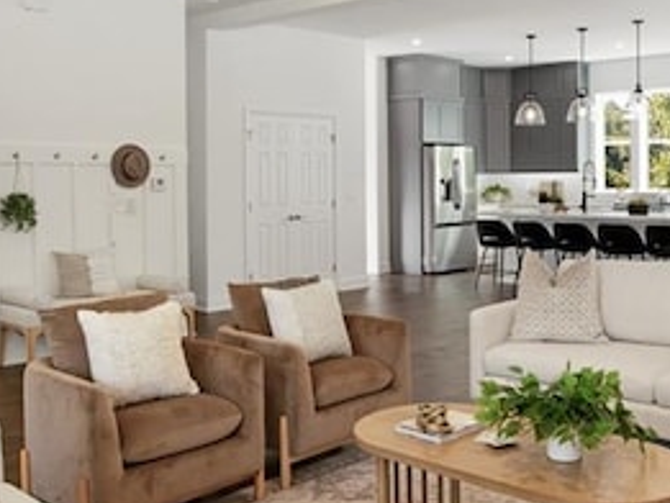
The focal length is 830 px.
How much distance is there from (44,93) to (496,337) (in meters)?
4.25

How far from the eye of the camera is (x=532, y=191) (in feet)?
40.4

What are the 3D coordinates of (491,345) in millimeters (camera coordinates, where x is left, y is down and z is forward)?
(-876, 513, 4582)

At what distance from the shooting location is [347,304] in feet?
29.6

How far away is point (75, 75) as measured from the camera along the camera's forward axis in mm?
7017

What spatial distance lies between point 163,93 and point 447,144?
4.94 meters

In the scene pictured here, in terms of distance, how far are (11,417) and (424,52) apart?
7428mm

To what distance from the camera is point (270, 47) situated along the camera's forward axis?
30.3ft

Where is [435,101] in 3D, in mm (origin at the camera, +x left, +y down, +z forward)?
(-1390, -2062, 11207)

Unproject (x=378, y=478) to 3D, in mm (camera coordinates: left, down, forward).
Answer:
(-173, 819, 3110)

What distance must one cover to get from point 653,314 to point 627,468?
6.06ft

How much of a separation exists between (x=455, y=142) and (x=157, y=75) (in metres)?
5.19

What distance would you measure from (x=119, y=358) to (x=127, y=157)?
3.88 m

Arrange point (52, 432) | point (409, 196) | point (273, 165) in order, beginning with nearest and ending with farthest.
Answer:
point (52, 432) → point (273, 165) → point (409, 196)

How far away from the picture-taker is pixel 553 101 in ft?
38.2

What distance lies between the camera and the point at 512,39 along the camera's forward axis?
980 centimetres

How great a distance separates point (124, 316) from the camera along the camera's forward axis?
12.4ft

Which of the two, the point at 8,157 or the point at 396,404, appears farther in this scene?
the point at 8,157

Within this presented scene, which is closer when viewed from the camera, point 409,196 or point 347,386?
point 347,386

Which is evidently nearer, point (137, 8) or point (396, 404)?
point (396, 404)

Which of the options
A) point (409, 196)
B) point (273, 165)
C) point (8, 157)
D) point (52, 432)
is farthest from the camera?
point (409, 196)

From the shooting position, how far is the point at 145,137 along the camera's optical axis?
7.45m

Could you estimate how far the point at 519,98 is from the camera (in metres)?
12.1
